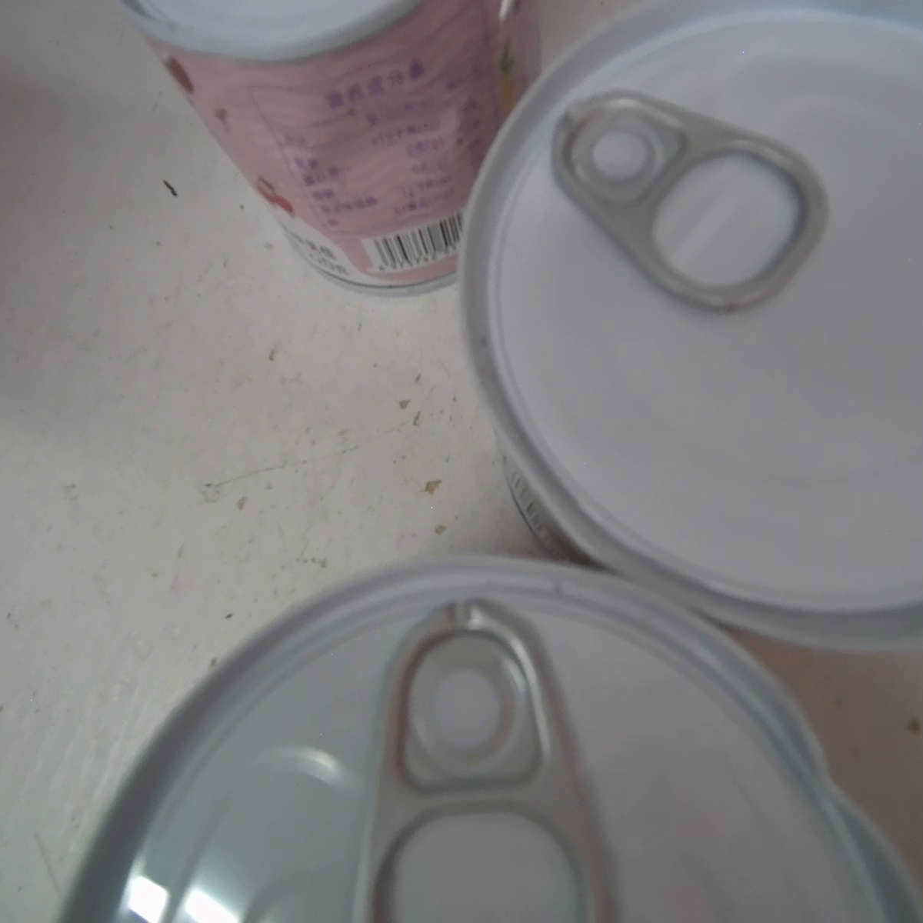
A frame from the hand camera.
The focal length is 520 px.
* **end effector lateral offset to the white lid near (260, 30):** left: 3 centimetres
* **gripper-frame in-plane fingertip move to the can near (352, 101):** left: 2 centimetres, up: 10 centimetres
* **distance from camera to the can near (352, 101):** 8 centimetres
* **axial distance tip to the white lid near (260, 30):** 3 centimetres
